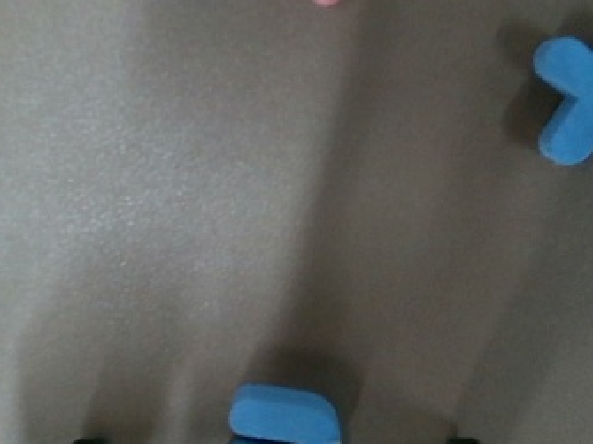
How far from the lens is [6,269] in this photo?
14.4 cm

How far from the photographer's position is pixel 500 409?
14.8cm

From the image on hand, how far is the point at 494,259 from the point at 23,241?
0.320 ft

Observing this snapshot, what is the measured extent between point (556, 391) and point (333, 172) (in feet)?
0.223

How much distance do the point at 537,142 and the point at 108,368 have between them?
10.1cm

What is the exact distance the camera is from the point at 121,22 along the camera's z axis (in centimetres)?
13.4

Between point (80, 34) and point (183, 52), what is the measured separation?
2.0 centimetres

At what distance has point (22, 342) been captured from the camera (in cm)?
14.7

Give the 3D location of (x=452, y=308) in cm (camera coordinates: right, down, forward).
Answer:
(3.3, 1.8, 14.4)

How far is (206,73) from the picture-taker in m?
0.136

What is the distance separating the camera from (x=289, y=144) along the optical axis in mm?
138

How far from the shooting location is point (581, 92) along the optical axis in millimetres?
129

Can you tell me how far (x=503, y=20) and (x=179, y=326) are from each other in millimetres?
91

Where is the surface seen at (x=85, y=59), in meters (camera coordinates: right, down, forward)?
(-0.042, -0.032, 0.136)

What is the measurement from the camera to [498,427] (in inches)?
5.86

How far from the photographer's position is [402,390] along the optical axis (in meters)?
0.148

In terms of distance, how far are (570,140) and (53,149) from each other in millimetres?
102

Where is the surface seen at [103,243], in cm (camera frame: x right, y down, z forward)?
(-4.0, 0.4, 14.3)
